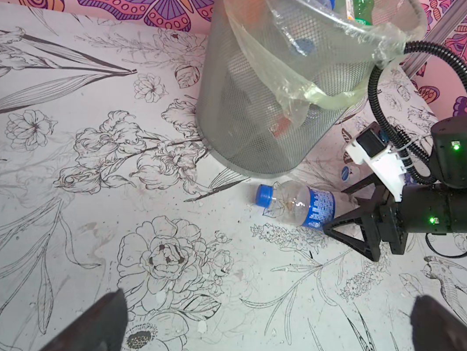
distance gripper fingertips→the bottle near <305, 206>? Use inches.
13.6 inches.
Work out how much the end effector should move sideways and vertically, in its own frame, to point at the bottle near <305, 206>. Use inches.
2.1 inches to the right, 7.3 inches down.
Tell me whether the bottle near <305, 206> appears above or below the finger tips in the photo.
Above.
